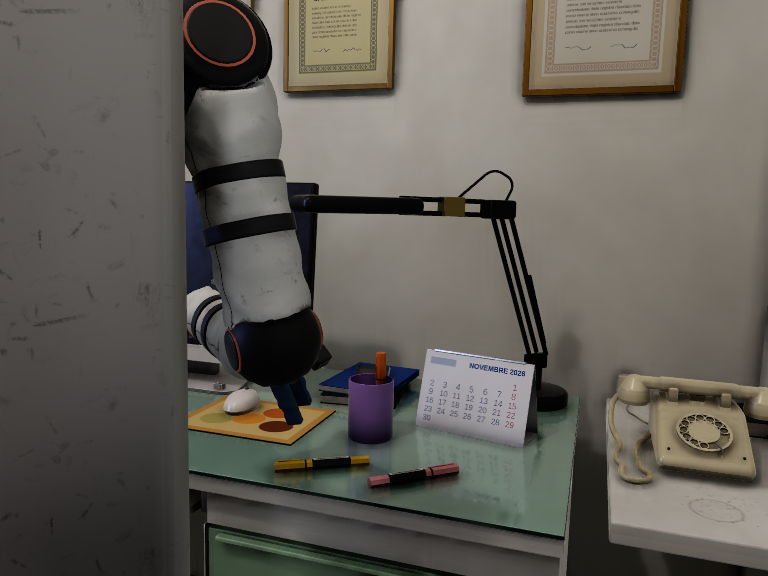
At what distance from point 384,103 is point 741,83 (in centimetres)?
76.4

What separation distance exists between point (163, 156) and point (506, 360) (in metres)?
0.813

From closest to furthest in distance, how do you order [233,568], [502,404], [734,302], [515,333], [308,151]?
[233,568] < [502,404] < [734,302] < [515,333] < [308,151]

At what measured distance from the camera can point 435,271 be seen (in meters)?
1.553

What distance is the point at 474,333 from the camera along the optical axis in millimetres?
1540

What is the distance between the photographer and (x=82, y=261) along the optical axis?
37.1 centimetres

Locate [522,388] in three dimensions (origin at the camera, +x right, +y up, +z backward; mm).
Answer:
(231, -168, -1073)

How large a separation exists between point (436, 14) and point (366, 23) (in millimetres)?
167

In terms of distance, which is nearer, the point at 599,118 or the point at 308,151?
the point at 599,118

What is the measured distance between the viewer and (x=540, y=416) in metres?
1.220

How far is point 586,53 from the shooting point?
1.378 metres

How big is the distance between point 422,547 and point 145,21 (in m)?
0.730

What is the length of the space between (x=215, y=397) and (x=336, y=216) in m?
0.563

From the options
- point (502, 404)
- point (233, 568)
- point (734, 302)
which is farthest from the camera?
point (734, 302)

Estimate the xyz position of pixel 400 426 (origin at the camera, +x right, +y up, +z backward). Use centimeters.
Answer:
(2.9, -24.7, -114.5)

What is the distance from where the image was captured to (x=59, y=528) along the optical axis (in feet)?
1.257

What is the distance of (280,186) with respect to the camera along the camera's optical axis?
576 millimetres

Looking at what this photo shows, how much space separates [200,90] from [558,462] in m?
0.763

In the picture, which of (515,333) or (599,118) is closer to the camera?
(599,118)

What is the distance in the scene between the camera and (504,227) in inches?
48.50

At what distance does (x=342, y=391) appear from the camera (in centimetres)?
127.1

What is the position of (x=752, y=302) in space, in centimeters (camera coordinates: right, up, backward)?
(77.0, -3.0, -134.4)

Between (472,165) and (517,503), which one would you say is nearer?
(517,503)
